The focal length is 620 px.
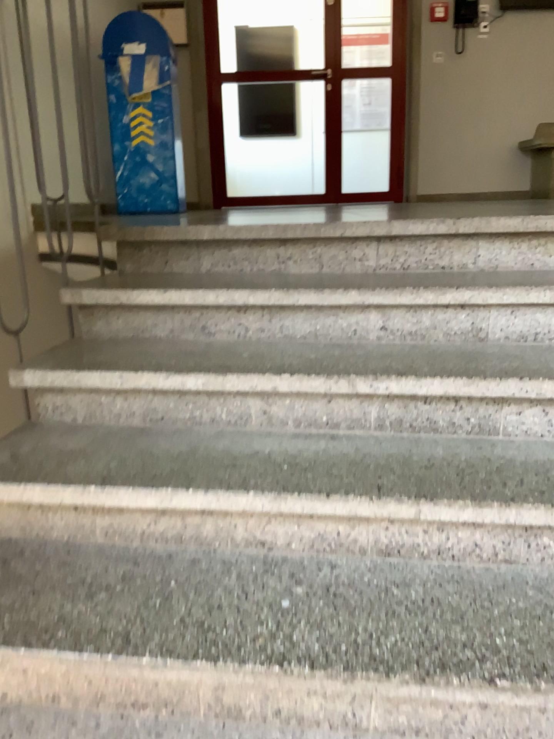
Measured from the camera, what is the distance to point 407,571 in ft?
4.14

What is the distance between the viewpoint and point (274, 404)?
157cm

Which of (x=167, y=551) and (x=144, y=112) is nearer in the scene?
(x=167, y=551)

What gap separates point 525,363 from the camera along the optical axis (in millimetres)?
1585

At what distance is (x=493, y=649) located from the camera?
41.5 inches

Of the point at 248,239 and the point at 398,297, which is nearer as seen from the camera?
the point at 398,297

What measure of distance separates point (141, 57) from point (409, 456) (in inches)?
117

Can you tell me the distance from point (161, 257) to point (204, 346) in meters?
0.47

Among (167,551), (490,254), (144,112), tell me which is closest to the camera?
(167,551)

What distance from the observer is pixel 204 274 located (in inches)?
76.6

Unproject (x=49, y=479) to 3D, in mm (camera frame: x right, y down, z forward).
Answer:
(-515, 268, 1401)

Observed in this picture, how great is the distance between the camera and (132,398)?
164cm

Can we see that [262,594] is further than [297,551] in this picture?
No

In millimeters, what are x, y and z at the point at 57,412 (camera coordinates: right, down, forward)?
(-606, 143, 1715)

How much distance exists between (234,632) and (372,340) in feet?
2.93

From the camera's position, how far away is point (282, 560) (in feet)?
4.33

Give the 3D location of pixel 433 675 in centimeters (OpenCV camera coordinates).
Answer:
(26, 52, 102)

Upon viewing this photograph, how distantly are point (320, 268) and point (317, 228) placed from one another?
0.25 m

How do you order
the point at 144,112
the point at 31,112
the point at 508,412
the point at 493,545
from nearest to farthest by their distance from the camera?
the point at 493,545, the point at 508,412, the point at 31,112, the point at 144,112

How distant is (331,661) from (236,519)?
392 mm

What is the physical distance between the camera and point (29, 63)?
2891mm

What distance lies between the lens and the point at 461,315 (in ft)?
5.71

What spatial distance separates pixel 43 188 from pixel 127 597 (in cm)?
236
